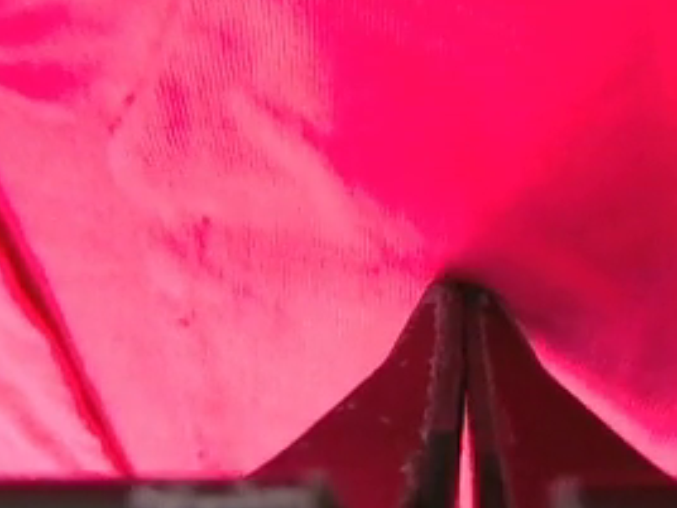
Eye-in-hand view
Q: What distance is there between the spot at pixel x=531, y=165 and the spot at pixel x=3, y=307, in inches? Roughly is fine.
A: About 5 inches
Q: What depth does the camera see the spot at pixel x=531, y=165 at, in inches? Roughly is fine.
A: About 5 inches
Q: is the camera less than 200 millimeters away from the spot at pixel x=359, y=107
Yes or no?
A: Yes
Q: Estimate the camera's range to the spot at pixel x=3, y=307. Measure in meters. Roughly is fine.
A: About 0.20 meters
